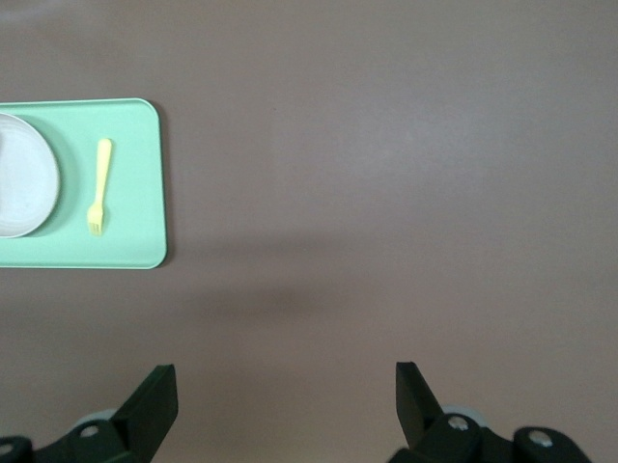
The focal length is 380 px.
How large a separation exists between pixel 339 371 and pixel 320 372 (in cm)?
3.1

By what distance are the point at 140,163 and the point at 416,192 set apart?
428mm

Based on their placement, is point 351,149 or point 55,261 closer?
point 351,149

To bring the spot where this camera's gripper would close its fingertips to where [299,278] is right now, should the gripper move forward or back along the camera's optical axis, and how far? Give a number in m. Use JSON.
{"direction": "forward", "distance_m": 0.420}

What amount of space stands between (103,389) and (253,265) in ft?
1.162

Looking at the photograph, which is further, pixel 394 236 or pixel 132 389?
pixel 132 389

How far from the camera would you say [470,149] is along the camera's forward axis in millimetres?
534

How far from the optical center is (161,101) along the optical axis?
1.877ft

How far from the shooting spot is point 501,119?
524 mm

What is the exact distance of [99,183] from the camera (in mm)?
594

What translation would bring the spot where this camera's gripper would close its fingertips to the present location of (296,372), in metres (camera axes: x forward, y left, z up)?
(0.440, 0.013, -0.167)

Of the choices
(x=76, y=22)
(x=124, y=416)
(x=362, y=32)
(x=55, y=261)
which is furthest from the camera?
(x=55, y=261)

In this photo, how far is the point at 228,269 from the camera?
59.4cm

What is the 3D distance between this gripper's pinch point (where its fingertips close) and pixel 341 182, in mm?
422

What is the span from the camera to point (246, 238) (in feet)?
1.920

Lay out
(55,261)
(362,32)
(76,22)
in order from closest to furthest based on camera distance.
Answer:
1. (362,32)
2. (76,22)
3. (55,261)

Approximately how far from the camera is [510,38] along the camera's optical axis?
0.510 m

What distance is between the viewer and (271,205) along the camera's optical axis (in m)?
0.574

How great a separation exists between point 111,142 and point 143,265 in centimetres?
20.2

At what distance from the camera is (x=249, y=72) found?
0.553 metres

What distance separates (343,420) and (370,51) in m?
0.571

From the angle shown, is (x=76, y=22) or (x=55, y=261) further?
(x=55, y=261)

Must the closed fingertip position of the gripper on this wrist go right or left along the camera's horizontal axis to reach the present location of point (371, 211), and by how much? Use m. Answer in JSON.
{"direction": "right", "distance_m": 0.100}

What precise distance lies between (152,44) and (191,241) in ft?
1.005

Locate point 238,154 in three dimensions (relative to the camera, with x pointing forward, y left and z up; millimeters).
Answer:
(570, 112, 120)

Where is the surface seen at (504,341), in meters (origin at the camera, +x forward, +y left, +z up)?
(0.563, -0.293, -0.166)

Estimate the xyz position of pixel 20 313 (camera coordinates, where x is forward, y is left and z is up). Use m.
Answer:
(0.644, 0.506, -0.141)
